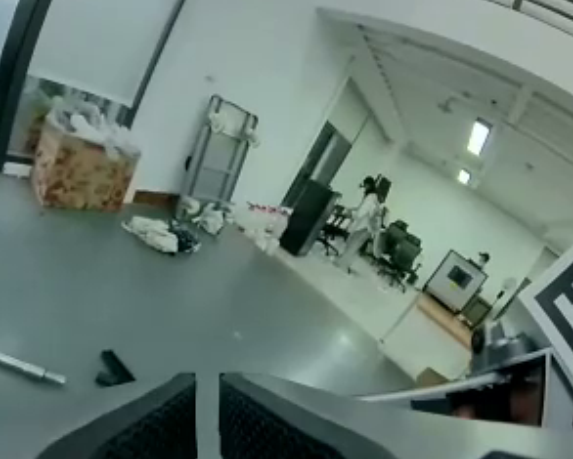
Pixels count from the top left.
> I need to know which is nearer the camera, pixel [253, 149] or pixel [71, 84].
pixel [71, 84]
> What distance is pixel [149, 20] from the camera at (m)? Just the number.
1.71
> Could you tell me how far apart pixel [71, 84] and pixel [280, 301] really are (m)? Just the number.
2.13
> please estimate depth for pixel [114, 98]
Answer in m. Just the number.
1.84
> how far away is pixel [335, 350] from the camera in this shot
Answer in m. Just the number.
1.93
> Need depth of pixel [175, 172] from the camera. Answer in m. Just the number.
2.33
> camera to pixel [280, 301] distance pls
Answer in m. Just the number.
2.12
> How far would I have to move to get from pixel [175, 172] to pixel [149, 20] in a straight line (m)? Just the number.
1.22
